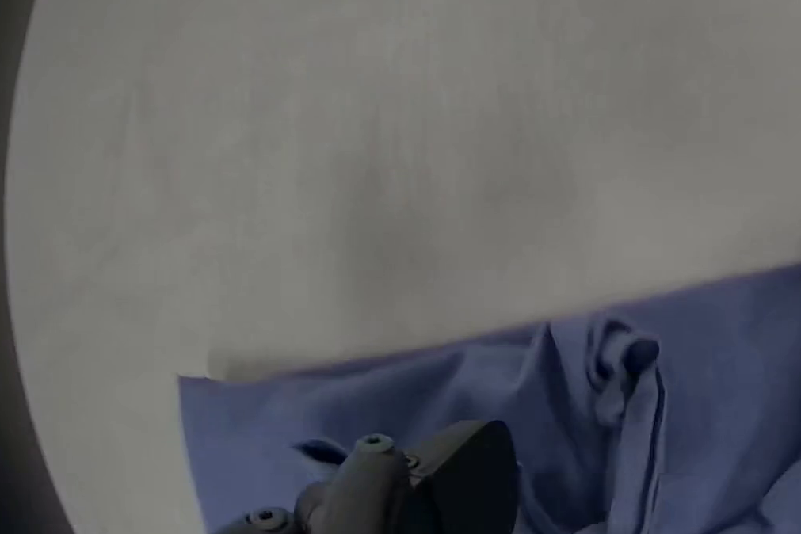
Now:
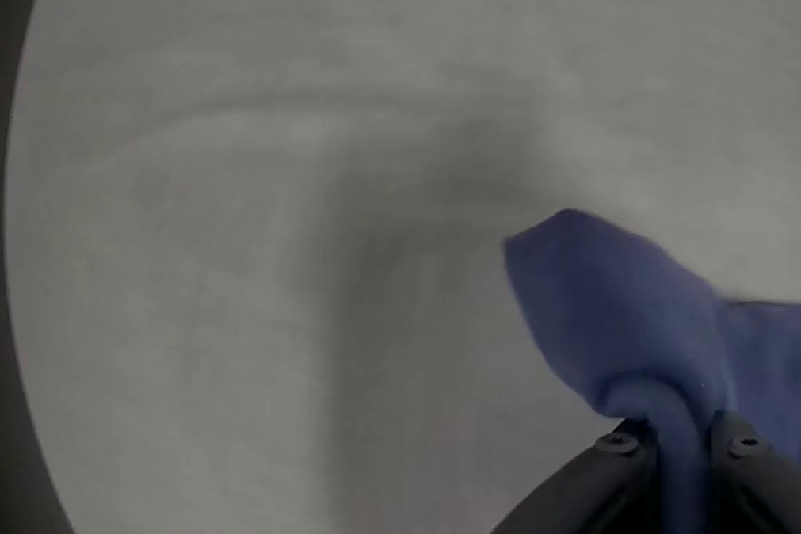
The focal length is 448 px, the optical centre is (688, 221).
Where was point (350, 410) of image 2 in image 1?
out of view
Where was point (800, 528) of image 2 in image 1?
on the gripper
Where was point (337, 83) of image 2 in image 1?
out of view
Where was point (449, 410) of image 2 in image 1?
out of view
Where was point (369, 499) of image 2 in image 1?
out of view
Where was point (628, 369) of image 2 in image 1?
moved
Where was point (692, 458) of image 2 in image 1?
on the gripper
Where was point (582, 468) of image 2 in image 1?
on the gripper
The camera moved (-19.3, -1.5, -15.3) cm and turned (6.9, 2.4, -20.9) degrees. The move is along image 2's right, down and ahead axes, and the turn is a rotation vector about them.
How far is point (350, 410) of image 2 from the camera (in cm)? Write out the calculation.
Match in image 1: out of view, so can't triangulate
Depth by eye: about 15.0 cm
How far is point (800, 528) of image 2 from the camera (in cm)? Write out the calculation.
Match in image 1: it moves with the camera, so can't triangulate
Depth by eye: about 6.1 cm
